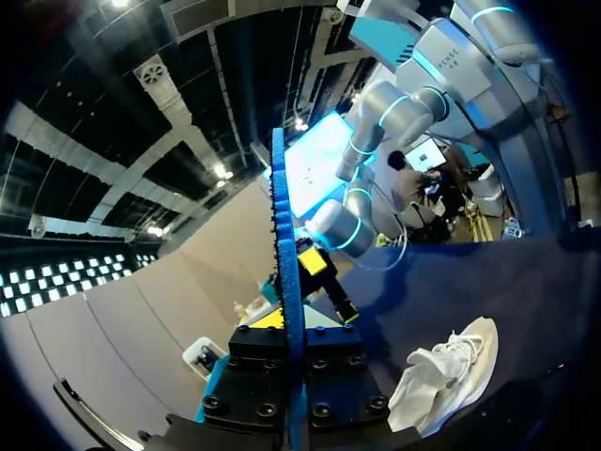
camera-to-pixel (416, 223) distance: 1.90 m.
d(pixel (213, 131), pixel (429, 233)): 4.88 m.
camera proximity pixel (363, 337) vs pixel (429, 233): Pixel (363, 337).
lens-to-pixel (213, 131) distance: 4.13 m.
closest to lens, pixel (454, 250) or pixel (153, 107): Pixel (454, 250).
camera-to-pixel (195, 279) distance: 2.44 m.
